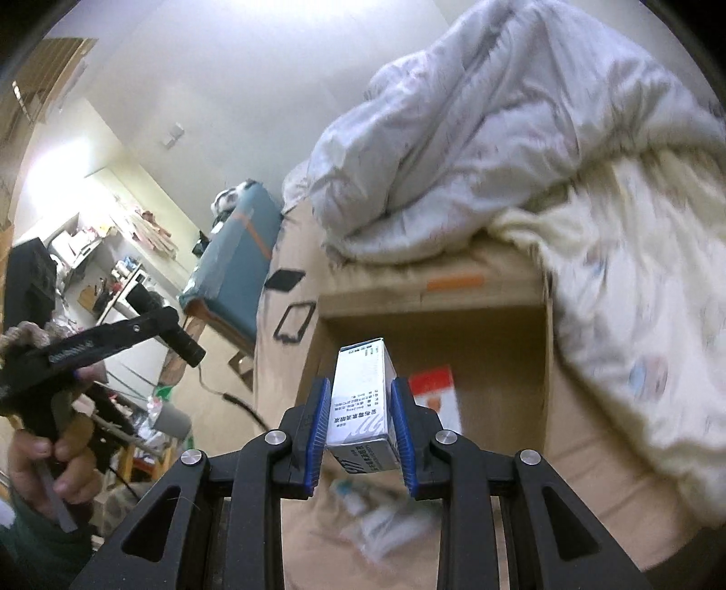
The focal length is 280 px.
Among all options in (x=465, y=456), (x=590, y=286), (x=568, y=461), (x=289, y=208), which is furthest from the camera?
(x=289, y=208)

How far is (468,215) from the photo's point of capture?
442 mm

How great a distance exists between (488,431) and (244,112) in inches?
69.46

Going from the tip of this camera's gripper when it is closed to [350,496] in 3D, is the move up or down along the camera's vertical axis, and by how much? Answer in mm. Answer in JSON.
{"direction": "down", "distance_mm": 202}

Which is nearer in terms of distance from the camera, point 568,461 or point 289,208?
point 568,461

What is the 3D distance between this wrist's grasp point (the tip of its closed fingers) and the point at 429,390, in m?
0.222

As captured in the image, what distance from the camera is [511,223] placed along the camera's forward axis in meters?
0.405

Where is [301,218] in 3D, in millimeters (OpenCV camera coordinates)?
(-234, -336, 1033)

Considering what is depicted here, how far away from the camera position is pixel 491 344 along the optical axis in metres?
0.332

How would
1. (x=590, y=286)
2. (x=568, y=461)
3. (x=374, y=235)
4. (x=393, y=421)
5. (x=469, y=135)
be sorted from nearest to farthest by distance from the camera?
(x=393, y=421) → (x=568, y=461) → (x=590, y=286) → (x=469, y=135) → (x=374, y=235)

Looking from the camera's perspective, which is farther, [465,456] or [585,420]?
[585,420]

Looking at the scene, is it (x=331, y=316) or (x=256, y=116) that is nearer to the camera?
(x=331, y=316)

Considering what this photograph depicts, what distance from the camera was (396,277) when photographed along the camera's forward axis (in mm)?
550

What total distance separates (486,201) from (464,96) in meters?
0.205

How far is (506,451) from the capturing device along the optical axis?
25.3 centimetres

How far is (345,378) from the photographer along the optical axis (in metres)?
0.122

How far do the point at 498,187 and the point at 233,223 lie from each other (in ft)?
2.540

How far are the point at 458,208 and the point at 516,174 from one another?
126 mm

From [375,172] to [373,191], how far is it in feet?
0.132

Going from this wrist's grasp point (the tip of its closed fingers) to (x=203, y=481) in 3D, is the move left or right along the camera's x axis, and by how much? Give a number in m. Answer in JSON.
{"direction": "left", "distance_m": 0.043}

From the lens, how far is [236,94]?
1126 millimetres

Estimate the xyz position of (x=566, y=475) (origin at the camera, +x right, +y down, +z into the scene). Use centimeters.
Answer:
(22.0, 18.4, 19.6)

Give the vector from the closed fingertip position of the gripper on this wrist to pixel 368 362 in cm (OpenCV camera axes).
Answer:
(0.2, -1.0, -0.3)

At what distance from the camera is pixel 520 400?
10.91 inches

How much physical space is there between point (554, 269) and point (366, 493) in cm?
38.7

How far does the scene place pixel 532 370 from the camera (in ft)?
0.941

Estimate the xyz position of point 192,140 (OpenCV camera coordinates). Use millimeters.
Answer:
(-1071, -1045, 1295)
